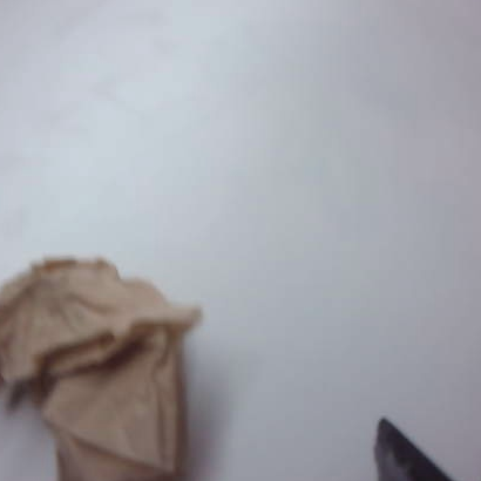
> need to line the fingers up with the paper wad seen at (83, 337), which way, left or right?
left
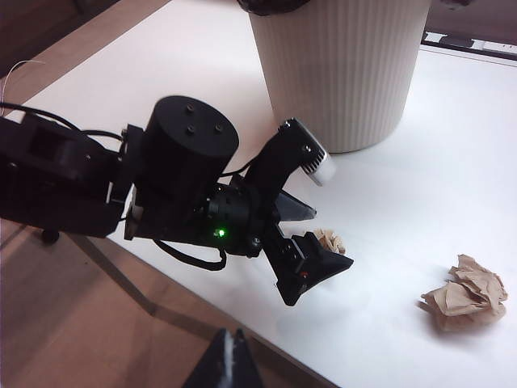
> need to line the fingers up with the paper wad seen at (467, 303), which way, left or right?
right
